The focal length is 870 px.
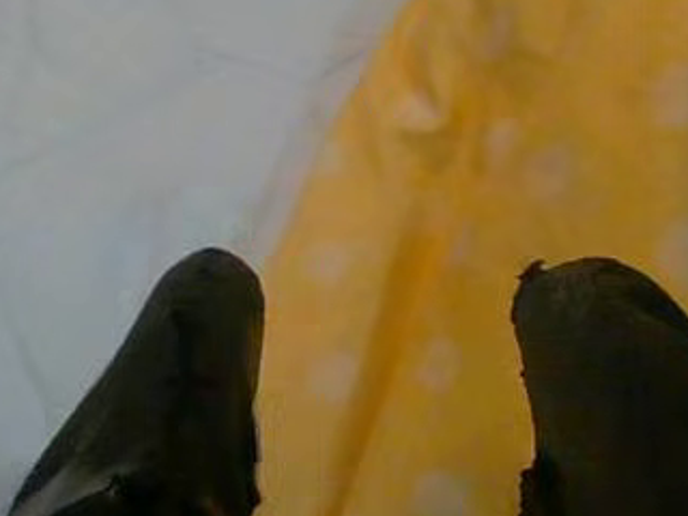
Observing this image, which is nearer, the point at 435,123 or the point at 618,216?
the point at 618,216

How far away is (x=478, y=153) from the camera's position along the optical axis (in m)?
0.21

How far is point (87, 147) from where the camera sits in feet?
0.93

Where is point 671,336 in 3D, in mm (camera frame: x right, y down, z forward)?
(30, 7, 82)

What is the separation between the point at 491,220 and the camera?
0.662ft

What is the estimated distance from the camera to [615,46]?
0.18 m

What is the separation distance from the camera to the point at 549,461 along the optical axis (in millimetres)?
88

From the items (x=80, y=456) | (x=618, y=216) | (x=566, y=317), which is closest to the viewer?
(x=80, y=456)

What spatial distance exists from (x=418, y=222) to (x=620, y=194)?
56mm

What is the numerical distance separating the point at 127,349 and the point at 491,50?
0.15 metres

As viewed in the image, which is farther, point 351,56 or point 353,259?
point 351,56

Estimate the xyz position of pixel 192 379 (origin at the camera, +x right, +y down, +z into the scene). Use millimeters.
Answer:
(-13, 11, 76)

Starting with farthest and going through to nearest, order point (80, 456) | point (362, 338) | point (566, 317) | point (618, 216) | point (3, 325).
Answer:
point (3, 325), point (362, 338), point (618, 216), point (566, 317), point (80, 456)

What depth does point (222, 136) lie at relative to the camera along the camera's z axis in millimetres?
277

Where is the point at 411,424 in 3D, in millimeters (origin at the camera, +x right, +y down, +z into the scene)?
(15, 38, 200)

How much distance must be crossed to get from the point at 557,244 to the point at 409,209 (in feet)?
0.15

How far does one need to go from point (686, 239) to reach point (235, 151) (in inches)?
5.83

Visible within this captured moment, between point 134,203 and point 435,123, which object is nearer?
point 435,123

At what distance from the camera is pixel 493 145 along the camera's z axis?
0.680 ft

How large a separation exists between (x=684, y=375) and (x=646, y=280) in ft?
0.07

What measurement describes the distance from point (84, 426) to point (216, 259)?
0.03 m

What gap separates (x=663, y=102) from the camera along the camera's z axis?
0.17 m

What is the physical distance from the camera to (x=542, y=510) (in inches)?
3.50
